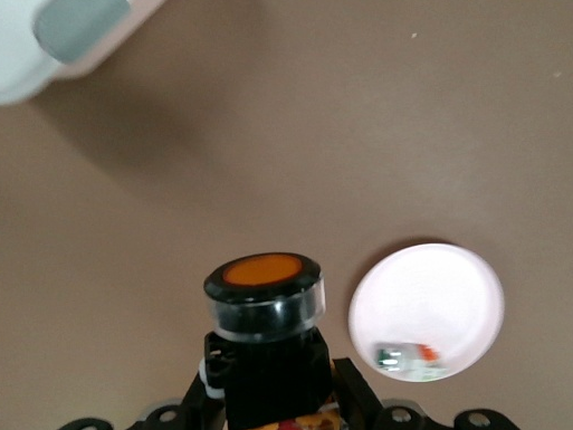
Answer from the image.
**Question:** What's the camera depth reading for the switch near (266, 306)?
**Answer:** 11.7 centimetres

**Question:** Give the depth of the pink plate near (440, 290) relative to the camera.
**Answer:** 51.9 centimetres

**Question:** Which of point (286, 9) or point (270, 286) is the shorter distance from the camera?
**Answer:** point (270, 286)

**Question:** Estimate depth: point (470, 256).
**Answer:** 49.9 centimetres

**Question:** How far is point (563, 304) from where the picture was taken?
**Answer:** 52.7 centimetres

**Question:** Estimate, in the real 3D scene, the distance from point (388, 28) to the switch near (266, 306).
**Answer:** 41.6 centimetres

